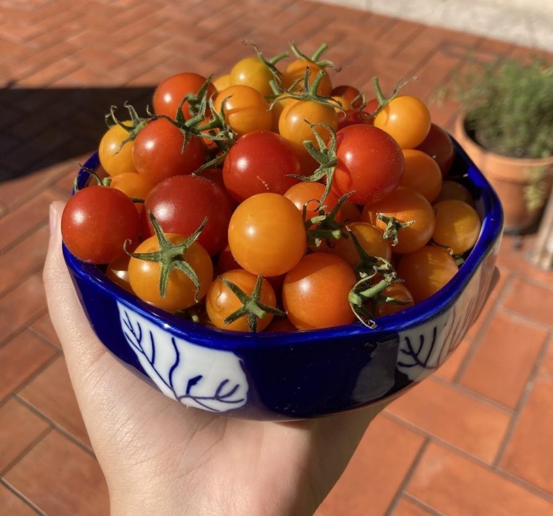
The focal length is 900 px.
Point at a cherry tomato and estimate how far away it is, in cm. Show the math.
Position in the image: (189, 210)
Endpoints: (147, 196), (228, 223)
Size in pixels = √((228 - 147)² + (223 - 196)²) = 85 px
True size ≈ 2.9 cm
Distance from the camera = focal length × true size / size in pixels = 900 × 2.9 / 85 = 30.7 cm
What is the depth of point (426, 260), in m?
0.313
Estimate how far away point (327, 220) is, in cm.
29.6
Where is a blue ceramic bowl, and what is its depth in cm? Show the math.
Position in the image: (294, 355)
Endpoints: (112, 352), (478, 312)
Size in pixels = √((478 - 112)² + (352 - 312)²) = 368 px
True size ≈ 12.2 cm
Distance from the camera = focal length × true size / size in pixels = 900 × 12.2 / 368 = 29.8 cm
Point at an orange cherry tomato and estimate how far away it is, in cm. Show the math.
Position in the image: (176, 277)
Endpoints: (128, 278), (212, 274)
Size in pixels = √((212 - 128)² + (278 - 274)²) = 84 px
True size ≈ 2.8 cm
Distance from the camera = focal length × true size / size in pixels = 900 × 2.8 / 84 = 30.0 cm
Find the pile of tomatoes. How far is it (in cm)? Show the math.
Position in the image: (273, 201)
Endpoints: (74, 195), (470, 204)
Size in pixels = √((470 - 74)² + (204 - 195)²) = 396 px
True size ≈ 13.8 cm
Distance from the camera = focal length × true size / size in pixels = 900 × 13.8 / 396 = 31.4 cm
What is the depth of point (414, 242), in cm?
31.4
